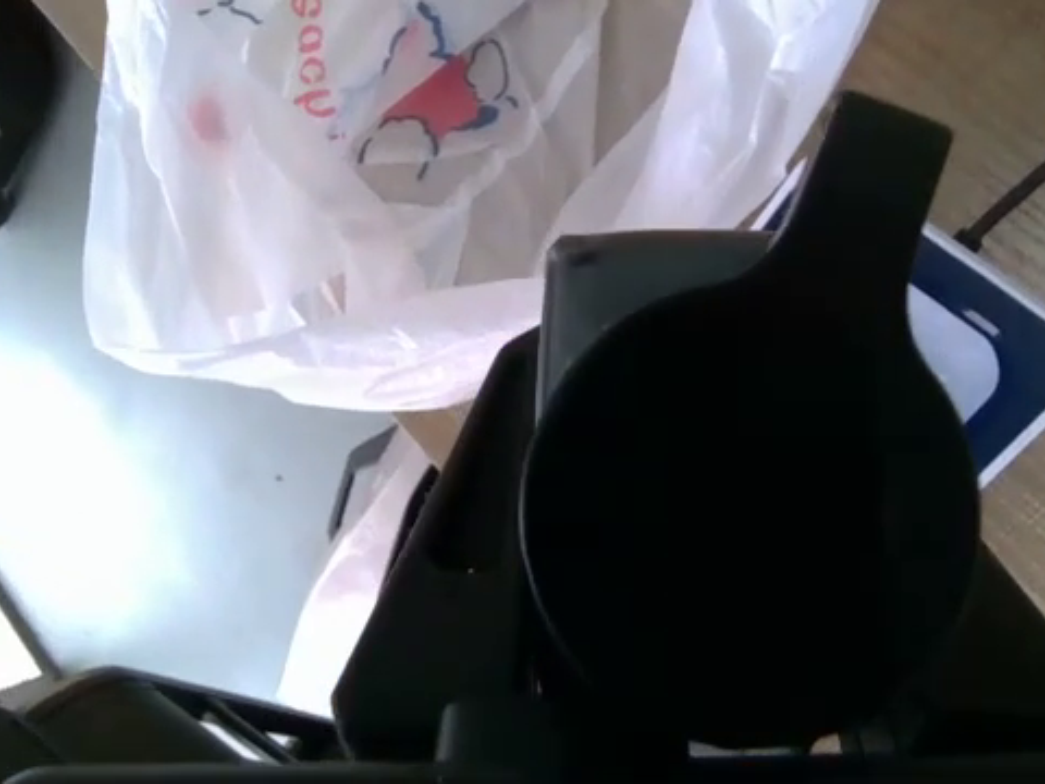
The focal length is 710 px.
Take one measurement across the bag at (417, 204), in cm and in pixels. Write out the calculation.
Real span ≈ 22.3 cm
Edge pixels: (92, 204), (756, 204)
Span in pixels = 756 − 92 = 664 px
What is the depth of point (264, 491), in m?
1.35
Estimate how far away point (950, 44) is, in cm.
23.7
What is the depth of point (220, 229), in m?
0.25
